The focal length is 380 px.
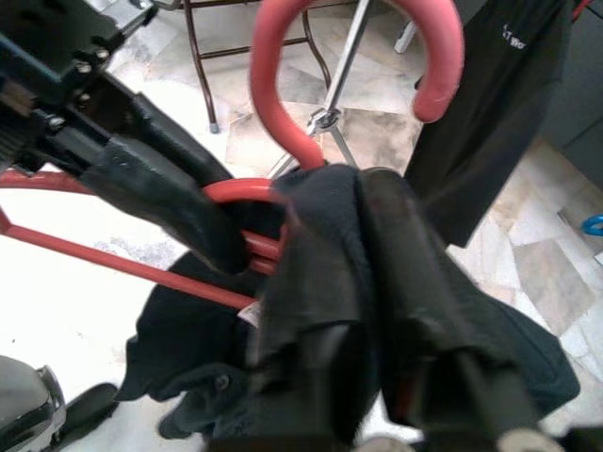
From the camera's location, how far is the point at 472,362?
2.62 inches

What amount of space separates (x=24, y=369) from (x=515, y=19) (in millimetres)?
727

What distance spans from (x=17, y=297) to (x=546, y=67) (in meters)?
1.04

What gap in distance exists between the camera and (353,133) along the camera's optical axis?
51.02 inches

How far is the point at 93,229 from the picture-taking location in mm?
934

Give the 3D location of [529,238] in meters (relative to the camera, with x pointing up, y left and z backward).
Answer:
(-0.056, -0.735, -1.236)

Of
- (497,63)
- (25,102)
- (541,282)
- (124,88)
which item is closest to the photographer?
(25,102)

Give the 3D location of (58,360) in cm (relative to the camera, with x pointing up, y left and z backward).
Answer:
(-28.6, 50.1, -78.6)

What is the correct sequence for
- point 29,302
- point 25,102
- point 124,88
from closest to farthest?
1. point 25,102
2. point 124,88
3. point 29,302

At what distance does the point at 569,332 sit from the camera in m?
1.09

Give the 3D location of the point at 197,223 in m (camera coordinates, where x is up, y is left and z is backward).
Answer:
(-0.001, 0.035, -0.129)

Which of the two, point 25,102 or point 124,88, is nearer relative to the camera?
point 25,102

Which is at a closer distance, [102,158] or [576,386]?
[102,158]

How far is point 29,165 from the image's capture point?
134 mm

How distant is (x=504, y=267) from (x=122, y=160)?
123.8 centimetres

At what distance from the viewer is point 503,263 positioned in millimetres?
1162

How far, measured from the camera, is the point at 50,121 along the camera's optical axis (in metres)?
0.12

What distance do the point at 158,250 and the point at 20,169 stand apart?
0.85 metres

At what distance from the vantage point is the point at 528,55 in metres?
0.47

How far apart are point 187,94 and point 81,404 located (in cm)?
89.6

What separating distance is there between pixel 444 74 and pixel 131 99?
11.5 centimetres

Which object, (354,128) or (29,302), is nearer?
(29,302)

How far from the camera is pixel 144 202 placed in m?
0.12
